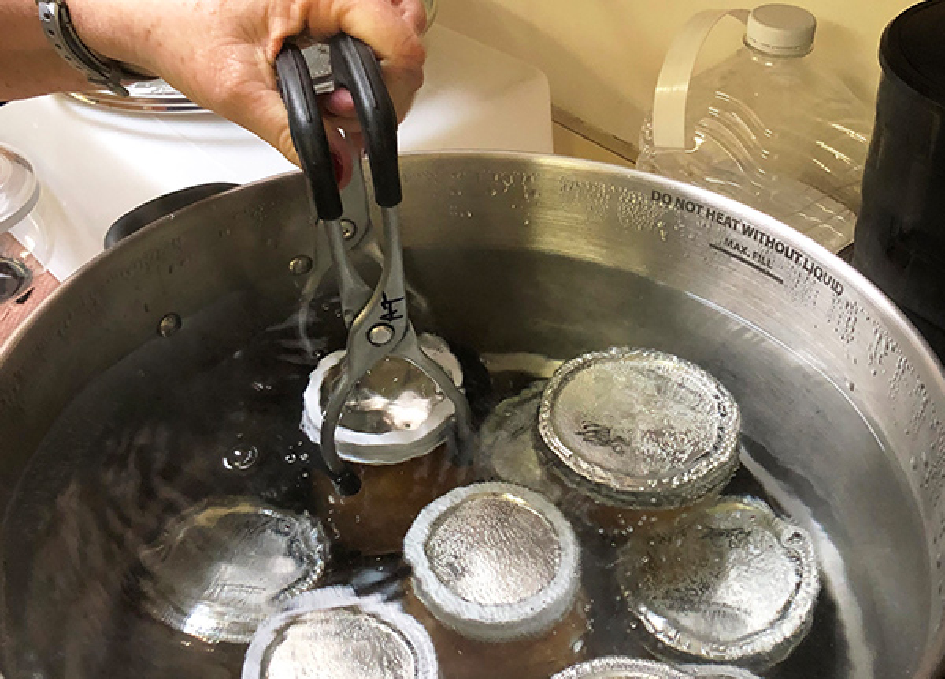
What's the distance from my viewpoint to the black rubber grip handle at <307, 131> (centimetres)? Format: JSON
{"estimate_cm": 56.3}
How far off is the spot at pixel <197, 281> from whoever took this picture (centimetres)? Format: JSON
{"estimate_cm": 74.7}
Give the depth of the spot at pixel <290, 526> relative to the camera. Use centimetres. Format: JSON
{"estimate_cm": 72.5}
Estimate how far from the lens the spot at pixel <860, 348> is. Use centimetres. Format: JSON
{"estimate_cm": 66.7}
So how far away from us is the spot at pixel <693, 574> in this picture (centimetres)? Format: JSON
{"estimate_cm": 67.7}
